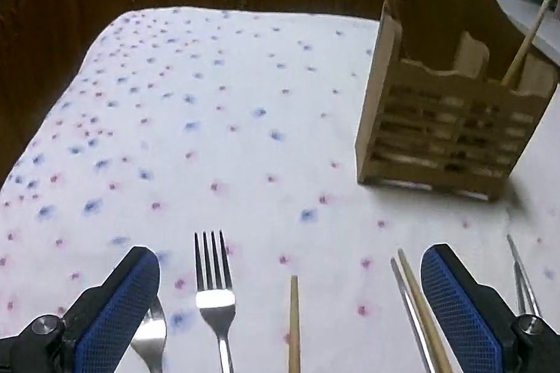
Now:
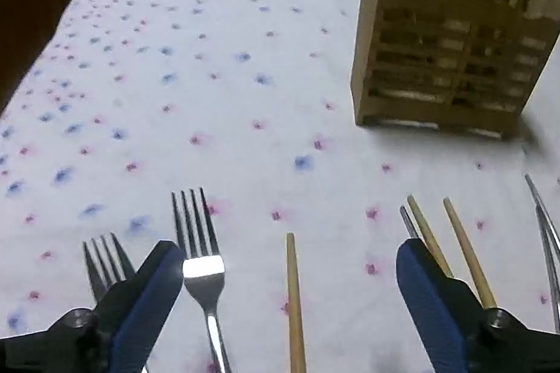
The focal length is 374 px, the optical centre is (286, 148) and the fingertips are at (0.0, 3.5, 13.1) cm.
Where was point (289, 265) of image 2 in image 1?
[291, 303]
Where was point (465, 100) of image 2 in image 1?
[457, 166]
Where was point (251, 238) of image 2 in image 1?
[260, 277]
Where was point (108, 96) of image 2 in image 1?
[134, 137]
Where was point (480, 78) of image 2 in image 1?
[472, 147]
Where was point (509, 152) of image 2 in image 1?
[494, 214]
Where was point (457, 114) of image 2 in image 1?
[449, 178]
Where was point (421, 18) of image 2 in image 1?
[422, 95]
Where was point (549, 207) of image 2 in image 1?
[527, 264]
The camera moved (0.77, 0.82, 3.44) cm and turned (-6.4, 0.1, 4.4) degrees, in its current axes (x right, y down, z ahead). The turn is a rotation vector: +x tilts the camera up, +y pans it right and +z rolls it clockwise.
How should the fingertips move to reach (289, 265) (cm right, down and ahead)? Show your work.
Same point in image 1: (291, 303)
Lens distortion: too large to triangulate
Estimated depth: about 19.3 cm
Right of the camera: about 0.1 cm
Down from the camera: about 6.3 cm
From the fingertips = (right, down, depth) - fingertips = (0.1, 6.3, 19.3) - (0.0, 3.5, 13.1) = (0.1, 2.8, 6.2) cm
Between the fingers? no
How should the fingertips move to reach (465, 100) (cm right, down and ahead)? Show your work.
Same point in image 1: (457, 166)
Lens distortion: too large to triangulate
Estimated depth: about 26.3 cm
Right of the camera: about 13.8 cm
Down from the camera: about -3.7 cm
From the fingertips = (right, down, depth) - fingertips = (13.8, -3.7, 26.3) - (0.0, 3.5, 13.1) = (13.8, -7.2, 13.2) cm
Between the fingers? no
